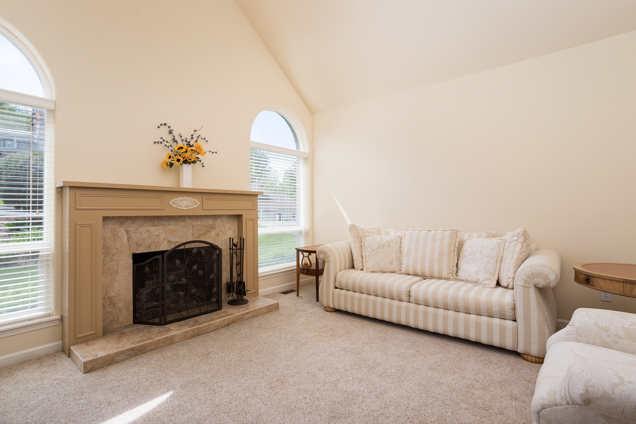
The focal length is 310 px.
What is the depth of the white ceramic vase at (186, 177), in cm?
318.9
